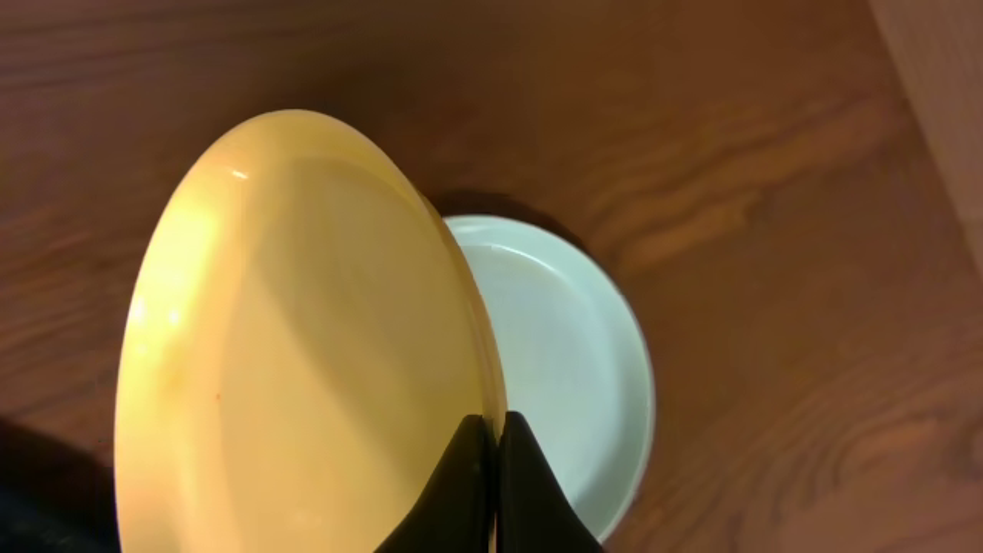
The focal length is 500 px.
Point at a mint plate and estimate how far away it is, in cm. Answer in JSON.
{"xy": [576, 354], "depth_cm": 28.0}
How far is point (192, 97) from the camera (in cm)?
25.2
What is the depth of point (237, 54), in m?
0.260
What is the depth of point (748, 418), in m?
0.307
